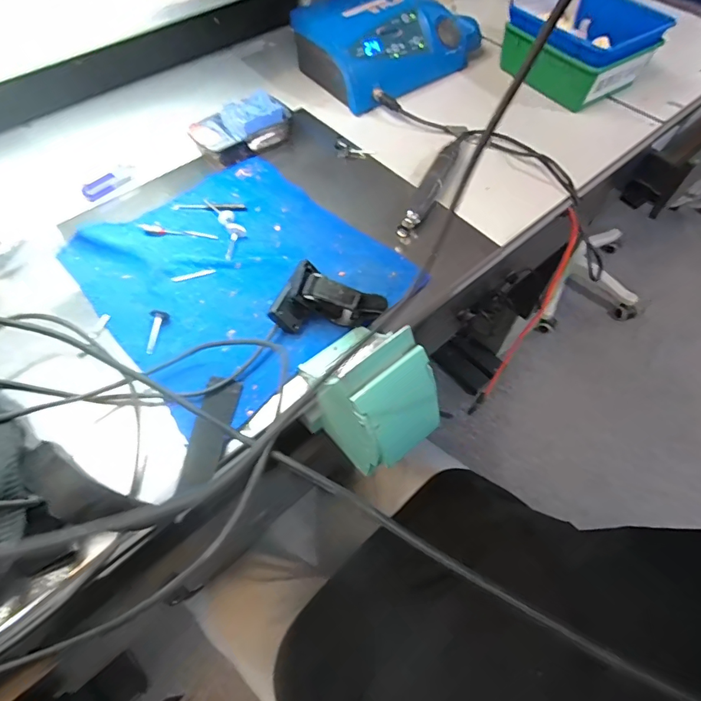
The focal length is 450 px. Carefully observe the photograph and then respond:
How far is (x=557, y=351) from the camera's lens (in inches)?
55.46

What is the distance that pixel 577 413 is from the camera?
1.30 metres

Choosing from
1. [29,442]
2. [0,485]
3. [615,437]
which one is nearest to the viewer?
[0,485]

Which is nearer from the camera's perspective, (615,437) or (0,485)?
(0,485)

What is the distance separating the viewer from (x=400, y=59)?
0.64 meters

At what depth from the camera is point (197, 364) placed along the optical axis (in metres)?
0.42

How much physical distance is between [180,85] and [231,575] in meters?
0.72

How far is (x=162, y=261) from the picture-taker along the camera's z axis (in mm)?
479

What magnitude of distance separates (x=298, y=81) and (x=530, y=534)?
0.71 metres

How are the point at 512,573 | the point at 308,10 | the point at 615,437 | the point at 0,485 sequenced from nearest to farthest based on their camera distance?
1. the point at 0,485
2. the point at 512,573
3. the point at 308,10
4. the point at 615,437

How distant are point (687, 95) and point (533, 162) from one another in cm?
32.6

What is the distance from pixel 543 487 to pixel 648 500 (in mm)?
260

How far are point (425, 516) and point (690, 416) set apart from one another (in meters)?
1.22

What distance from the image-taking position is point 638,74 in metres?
0.69

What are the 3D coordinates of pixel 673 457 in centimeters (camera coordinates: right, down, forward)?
(89.3, 29.6, 124.3)

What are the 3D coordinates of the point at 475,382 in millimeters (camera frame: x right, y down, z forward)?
(374, 94, 1341)

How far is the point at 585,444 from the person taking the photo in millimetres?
1266

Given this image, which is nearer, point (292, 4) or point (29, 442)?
point (29, 442)

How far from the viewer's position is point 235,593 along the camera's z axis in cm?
53.3

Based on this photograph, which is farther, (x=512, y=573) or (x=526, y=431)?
(x=526, y=431)

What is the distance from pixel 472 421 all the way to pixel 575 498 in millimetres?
325

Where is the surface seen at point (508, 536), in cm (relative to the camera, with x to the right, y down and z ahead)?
(19.0, 22.4, 54.1)

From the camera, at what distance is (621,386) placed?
1.42 m
